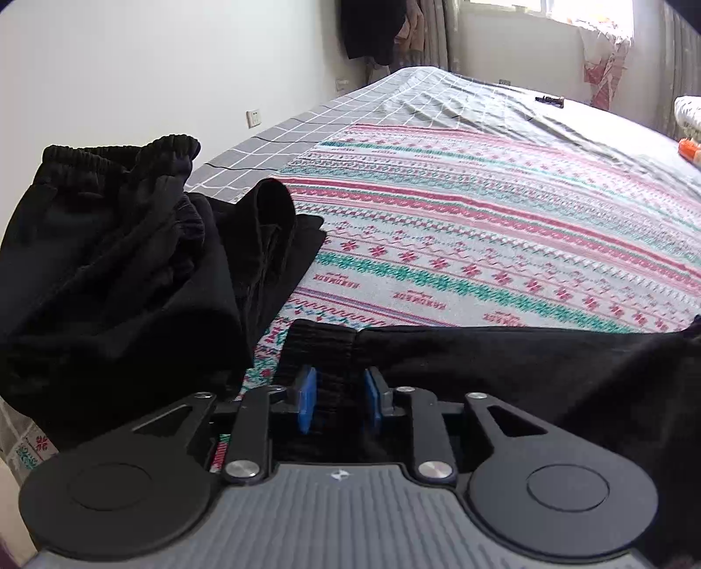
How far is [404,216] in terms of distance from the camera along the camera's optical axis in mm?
323

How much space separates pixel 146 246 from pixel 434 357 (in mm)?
190

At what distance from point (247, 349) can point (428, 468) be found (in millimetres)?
142

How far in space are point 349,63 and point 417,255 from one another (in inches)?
88.88

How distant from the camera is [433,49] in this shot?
5.496ft

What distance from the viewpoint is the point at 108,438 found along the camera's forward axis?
2.33 inches

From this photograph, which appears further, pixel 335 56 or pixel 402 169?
pixel 335 56

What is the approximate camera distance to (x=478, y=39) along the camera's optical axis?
1.556 m

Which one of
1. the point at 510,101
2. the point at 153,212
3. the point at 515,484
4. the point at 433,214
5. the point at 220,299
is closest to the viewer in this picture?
the point at 515,484

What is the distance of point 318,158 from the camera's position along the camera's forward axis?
0.476 meters

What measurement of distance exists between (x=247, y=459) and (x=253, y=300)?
6.33 inches

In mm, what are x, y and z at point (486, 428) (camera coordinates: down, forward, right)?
(33, 73, 37)

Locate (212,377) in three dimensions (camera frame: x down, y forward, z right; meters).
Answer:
(0.046, 0.174, -0.075)

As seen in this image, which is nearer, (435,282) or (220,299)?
(220,299)

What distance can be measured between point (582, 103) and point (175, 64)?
2.402 meters

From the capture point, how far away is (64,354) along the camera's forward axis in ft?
0.454

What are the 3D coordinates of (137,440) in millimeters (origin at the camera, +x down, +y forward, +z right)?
(34, 62, -49)

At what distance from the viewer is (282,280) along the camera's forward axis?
24.8cm

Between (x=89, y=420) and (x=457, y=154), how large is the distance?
540mm

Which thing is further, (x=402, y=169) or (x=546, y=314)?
(x=402, y=169)

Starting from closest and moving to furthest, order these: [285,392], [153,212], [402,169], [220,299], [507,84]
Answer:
[285,392], [220,299], [153,212], [402,169], [507,84]

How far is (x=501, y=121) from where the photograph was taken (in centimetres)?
60.2

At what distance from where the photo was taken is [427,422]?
7.9 cm
